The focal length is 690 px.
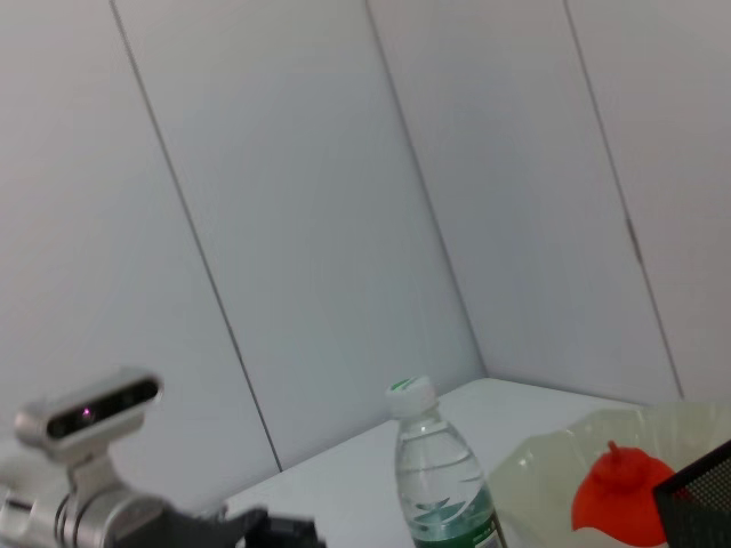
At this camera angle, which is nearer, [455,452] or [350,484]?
[455,452]

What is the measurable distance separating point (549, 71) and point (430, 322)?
43.4 centimetres

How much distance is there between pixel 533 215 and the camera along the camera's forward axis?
0.809m

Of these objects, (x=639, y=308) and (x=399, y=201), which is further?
(x=399, y=201)

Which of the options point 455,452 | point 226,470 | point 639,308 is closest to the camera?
point 455,452

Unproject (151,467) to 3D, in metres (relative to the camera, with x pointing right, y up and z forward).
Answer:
(-0.277, -0.240, 0.872)

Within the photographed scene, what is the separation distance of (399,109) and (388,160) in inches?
3.06

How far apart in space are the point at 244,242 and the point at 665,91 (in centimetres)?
54.8

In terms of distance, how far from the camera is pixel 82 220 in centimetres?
85.2

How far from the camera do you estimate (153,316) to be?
880mm

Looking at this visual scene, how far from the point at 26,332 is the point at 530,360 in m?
0.628

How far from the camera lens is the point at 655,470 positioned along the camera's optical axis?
484mm

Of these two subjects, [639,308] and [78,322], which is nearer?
[639,308]

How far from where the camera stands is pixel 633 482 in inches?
18.81

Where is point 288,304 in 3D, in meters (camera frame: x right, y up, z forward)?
(-0.116, -0.039, 0.947)

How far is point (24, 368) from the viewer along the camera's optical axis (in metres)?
0.823

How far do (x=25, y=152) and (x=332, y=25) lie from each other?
1.433 feet

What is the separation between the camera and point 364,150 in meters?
0.991

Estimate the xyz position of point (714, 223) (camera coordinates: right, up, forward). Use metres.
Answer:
(0.288, 0.044, 0.590)

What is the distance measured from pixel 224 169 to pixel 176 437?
1.158 feet

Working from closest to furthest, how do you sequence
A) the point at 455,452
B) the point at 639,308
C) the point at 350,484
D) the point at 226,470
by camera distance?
the point at 455,452 < the point at 639,308 < the point at 350,484 < the point at 226,470

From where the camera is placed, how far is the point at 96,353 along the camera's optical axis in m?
0.853

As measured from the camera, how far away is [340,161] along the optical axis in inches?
38.50
